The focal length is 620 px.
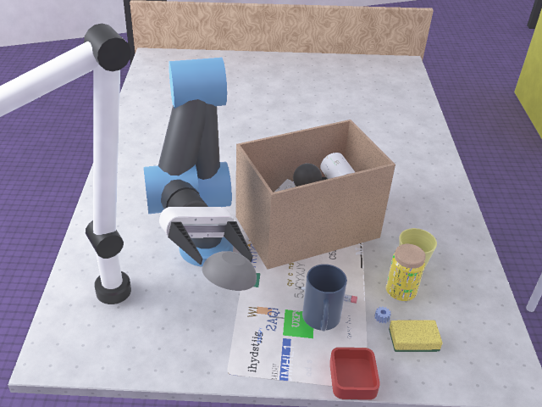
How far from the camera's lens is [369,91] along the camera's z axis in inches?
82.40

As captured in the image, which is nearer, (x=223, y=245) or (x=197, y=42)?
(x=223, y=245)

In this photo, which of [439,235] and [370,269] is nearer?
[370,269]

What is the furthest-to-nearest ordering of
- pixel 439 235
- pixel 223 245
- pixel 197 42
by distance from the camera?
pixel 197 42
pixel 439 235
pixel 223 245

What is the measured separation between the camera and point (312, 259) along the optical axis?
4.824ft

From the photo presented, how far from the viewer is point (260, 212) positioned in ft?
4.56

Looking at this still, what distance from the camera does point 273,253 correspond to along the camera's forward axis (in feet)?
4.63

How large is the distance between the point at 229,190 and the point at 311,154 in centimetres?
30.3

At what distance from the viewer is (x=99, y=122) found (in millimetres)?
1084

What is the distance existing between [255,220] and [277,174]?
0.524ft

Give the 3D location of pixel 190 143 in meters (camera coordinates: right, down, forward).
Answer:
(-0.162, -0.121, 1.254)

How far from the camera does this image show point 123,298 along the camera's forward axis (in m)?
1.33

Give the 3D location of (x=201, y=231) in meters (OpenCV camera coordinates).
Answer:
(-0.130, 0.052, 1.174)

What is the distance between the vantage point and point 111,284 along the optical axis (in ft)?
4.31

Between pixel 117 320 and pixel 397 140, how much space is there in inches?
39.44

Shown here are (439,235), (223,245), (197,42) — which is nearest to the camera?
(223,245)

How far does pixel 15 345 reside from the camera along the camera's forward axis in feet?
6.57

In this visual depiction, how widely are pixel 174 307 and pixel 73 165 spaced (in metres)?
1.63

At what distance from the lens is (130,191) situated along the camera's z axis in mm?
1638

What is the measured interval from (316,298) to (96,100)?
22.42 inches

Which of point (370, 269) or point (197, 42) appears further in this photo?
point (197, 42)

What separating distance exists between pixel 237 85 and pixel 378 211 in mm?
833

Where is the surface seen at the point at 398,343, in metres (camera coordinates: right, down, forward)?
(0.254, 0.279, 1.261)
